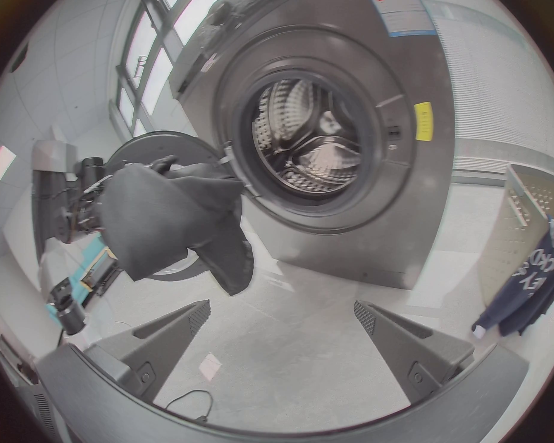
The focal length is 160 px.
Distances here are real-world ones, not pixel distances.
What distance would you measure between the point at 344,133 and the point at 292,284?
0.582m

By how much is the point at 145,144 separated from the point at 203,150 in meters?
0.156

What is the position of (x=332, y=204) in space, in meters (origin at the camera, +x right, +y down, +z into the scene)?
(0.122, -0.038, 0.332)

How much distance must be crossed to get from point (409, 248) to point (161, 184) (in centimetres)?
45.1

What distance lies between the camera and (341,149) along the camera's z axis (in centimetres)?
49.5

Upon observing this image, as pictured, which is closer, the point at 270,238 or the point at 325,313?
the point at 325,313

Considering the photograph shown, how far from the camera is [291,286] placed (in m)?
0.587

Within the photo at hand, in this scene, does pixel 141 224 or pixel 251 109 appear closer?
pixel 141 224

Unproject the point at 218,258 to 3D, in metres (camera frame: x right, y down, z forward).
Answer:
(-0.090, 0.056, 0.228)

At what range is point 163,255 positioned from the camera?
13.1cm

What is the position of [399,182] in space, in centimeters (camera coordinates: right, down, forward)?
(20.7, -6.7, 21.5)

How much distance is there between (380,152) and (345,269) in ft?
1.218

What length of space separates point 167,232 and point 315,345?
491 millimetres

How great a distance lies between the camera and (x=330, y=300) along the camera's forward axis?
47.5cm

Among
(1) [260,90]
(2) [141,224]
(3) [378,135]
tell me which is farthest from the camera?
(1) [260,90]

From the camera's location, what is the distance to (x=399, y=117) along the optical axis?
0.513 feet

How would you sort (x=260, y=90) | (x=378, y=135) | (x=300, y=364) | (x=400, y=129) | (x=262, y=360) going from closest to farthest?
(x=400, y=129) < (x=378, y=135) < (x=260, y=90) < (x=300, y=364) < (x=262, y=360)

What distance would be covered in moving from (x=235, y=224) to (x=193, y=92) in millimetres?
372

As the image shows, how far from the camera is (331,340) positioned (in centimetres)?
37.1

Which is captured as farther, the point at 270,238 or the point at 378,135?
the point at 270,238

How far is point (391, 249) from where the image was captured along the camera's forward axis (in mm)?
308

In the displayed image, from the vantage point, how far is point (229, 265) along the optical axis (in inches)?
9.57

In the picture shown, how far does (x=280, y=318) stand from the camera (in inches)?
19.38
